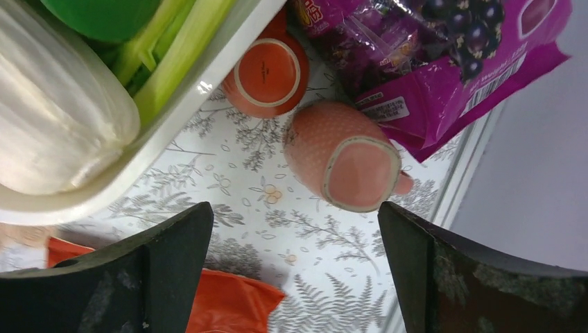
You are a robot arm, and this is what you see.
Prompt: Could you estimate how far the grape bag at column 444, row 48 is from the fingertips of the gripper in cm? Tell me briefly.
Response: I'd put it at 11.1 centimeters.

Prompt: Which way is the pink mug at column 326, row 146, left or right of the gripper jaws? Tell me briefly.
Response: Right for the pink mug at column 326, row 146.

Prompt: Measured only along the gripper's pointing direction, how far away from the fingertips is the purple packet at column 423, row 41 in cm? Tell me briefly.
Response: 6.8 centimeters ahead.

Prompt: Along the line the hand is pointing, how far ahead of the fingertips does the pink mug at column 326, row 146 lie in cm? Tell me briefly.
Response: 3.5 centimeters in the pointing direction.

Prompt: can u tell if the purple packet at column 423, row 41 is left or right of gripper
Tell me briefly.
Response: Looks like right.

